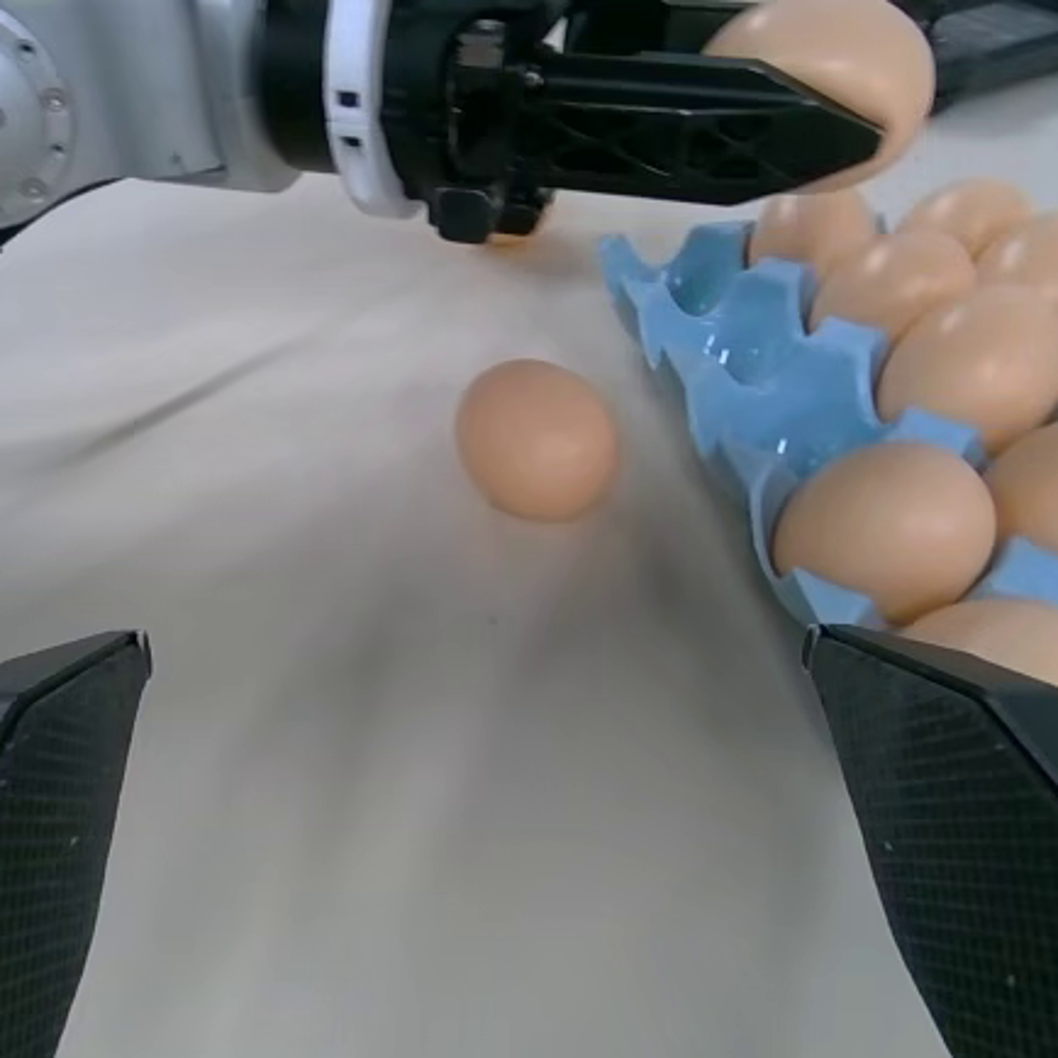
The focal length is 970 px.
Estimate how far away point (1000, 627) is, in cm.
17.1
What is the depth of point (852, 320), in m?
0.270
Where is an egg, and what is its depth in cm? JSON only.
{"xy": [893, 522], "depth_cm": 19.5}
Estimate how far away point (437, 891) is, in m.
0.191
